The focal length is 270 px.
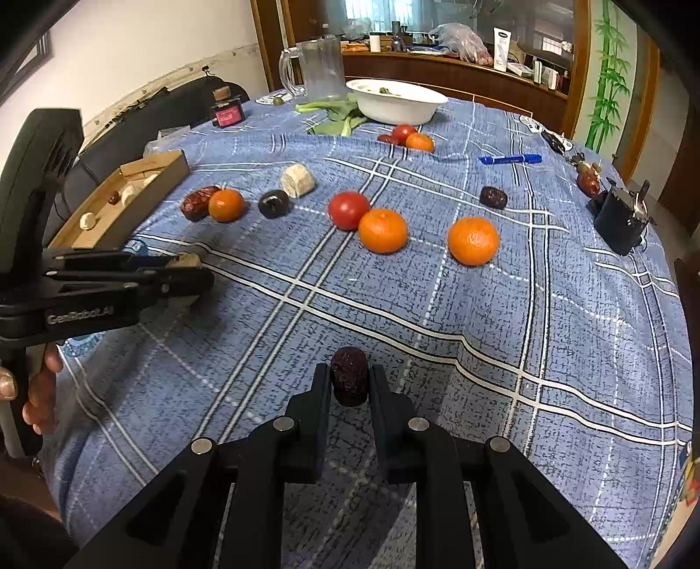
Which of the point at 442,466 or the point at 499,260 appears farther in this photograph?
the point at 499,260

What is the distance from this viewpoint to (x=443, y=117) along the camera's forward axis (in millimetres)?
343

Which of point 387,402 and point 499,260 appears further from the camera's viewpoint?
point 499,260

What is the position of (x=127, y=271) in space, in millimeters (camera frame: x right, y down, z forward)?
(-146, -21, 135)

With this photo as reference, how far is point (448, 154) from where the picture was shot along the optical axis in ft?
0.829

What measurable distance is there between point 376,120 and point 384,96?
0.054 meters

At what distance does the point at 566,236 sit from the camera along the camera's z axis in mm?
165

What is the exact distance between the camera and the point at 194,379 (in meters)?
0.141

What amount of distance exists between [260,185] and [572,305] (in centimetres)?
29.9

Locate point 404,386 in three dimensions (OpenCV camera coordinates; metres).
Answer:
(0.030, 0.043, 0.131)

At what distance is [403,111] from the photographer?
0.947 ft

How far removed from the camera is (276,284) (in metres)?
0.177

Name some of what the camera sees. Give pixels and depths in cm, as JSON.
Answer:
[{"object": "blue pen", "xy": [510, 159], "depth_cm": 25.9}, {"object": "white bowl", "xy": [396, 105], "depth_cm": 28.1}, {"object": "dark date", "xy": [349, 381], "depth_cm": 11.2}, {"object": "dark plum", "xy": [274, 204], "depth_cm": 20.9}, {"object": "red date", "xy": [199, 202], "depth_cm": 22.1}, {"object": "pale block", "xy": [298, 180], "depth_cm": 21.4}]

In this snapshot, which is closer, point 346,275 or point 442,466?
point 442,466

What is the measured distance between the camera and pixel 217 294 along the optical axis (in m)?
0.177

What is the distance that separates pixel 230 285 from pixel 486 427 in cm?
18.5

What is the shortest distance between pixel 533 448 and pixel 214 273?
0.788 feet

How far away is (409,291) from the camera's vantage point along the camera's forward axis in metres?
0.164
